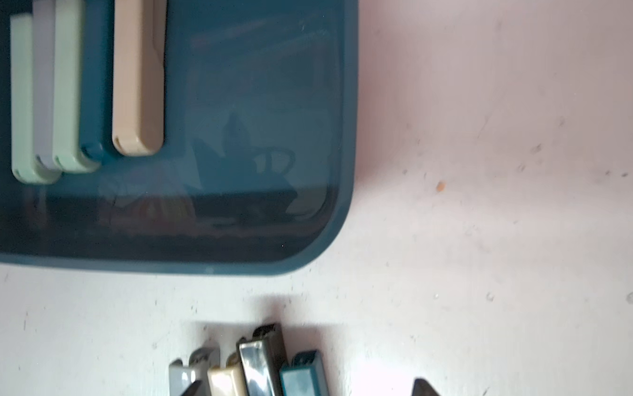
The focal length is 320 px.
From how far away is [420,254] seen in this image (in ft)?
0.73

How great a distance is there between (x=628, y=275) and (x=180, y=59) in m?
0.37

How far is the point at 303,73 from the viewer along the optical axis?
260 millimetres

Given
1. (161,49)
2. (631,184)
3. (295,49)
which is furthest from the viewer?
(161,49)

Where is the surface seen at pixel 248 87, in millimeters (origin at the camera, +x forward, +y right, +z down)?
(272, -58, -86)

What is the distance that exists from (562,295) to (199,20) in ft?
1.13

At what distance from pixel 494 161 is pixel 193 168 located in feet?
0.78

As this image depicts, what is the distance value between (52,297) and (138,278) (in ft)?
0.34

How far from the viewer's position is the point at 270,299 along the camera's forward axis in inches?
9.78

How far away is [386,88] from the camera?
0.793 ft

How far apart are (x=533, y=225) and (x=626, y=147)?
6.9 cm

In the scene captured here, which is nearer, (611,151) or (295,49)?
(611,151)

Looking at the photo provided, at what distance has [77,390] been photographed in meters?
0.29

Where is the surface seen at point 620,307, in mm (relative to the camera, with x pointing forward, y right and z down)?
(192, 186, 63)

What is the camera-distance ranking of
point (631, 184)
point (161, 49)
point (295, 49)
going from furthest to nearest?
point (161, 49), point (295, 49), point (631, 184)

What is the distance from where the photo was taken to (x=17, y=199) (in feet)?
1.03

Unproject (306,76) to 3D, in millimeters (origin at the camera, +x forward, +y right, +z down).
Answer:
(259, -9, -89)

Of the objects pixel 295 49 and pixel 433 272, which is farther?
pixel 295 49

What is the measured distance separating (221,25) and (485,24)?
21.0 cm

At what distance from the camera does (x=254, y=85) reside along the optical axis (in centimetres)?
27.1

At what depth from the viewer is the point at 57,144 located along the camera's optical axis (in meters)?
0.28

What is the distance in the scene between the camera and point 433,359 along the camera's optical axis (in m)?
0.21
